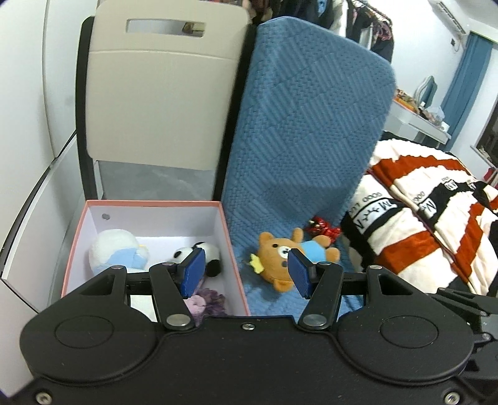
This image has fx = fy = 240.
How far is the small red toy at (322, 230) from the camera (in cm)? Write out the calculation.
Physical size ≈ 9.3 cm
Edge pixels: (308, 223), (336, 238)
Apparent size = √((336 − 308)² + (238 − 223)²) = 32 px
Depth = focal length × physical size ÷ apparent size = 240 × 9.3 ÷ 32 = 69.8 cm
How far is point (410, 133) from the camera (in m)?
2.068
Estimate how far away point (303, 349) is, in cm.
4.8
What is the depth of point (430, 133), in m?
2.137
